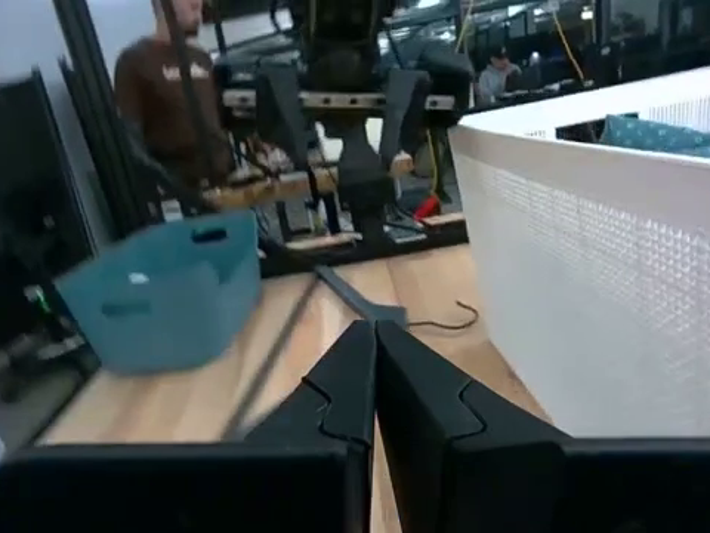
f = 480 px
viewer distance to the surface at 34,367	272.5 cm
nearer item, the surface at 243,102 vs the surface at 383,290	the surface at 243,102
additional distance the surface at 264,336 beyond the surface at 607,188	38.9 cm
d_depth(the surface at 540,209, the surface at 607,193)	7.3 cm
